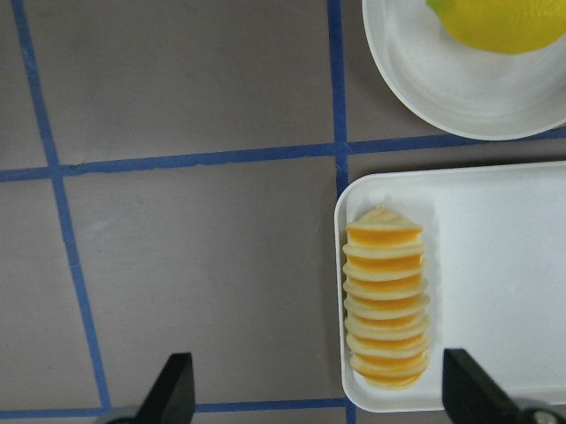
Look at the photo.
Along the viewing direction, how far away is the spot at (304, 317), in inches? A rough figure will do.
approximately 15 in
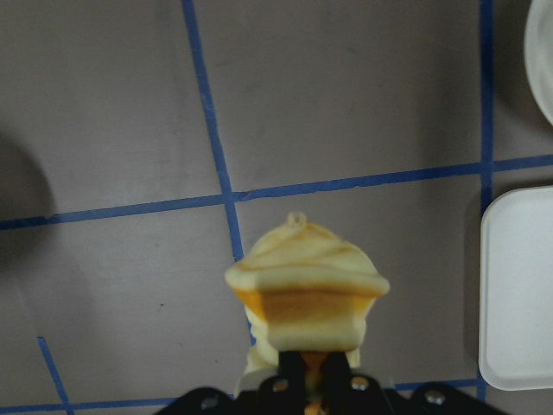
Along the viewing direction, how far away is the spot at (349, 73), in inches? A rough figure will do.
approximately 13 in
